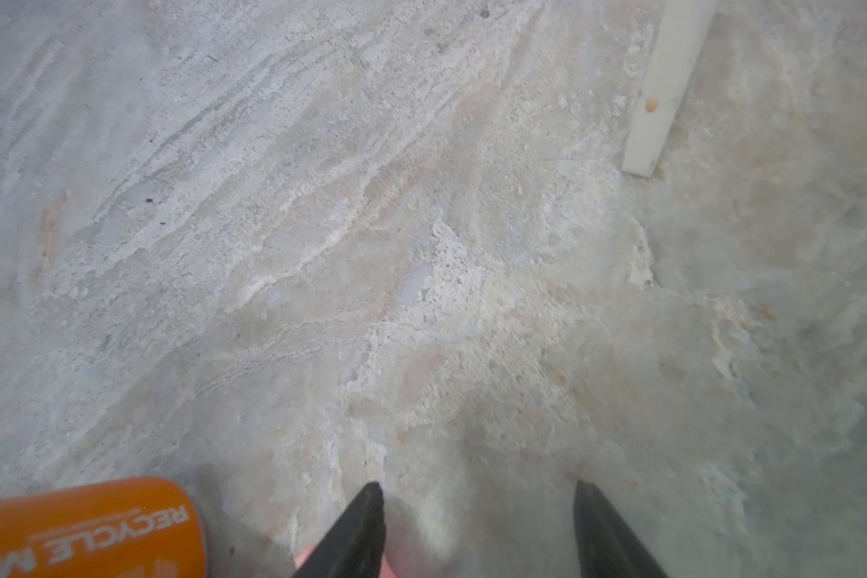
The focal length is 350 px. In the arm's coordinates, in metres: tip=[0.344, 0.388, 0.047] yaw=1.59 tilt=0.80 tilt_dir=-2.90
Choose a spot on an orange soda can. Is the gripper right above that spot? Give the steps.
Orange soda can: pixel (103, 545)
Going straight down, the gripper lands at: (494, 484)
Offset right in the image ≈ -0.112 m
Offset up in the image ≈ -0.014 m
Image right, in the arm's axes = (cos(yaw), sin(yaw)) = (cos(1.59), sin(1.59)) = (-0.019, 1.000)
Image up, in the arm's axes = (-sin(yaw), cos(yaw)) = (-1.000, -0.019)
Move = offset right · image right + offset up · image up = -0.112 · (-0.019, 1.000) + (-0.014) · (-1.000, -0.019) = (0.016, -0.112) m
Target = tip + move = (0.344, 0.388) + (0.016, -0.112) = (0.360, 0.276) m
Distance to move = √(0.016² + (-0.112)²) = 0.113 m
Lined up (within 0.02 m)? 0.113 ≥ 0.02, so no
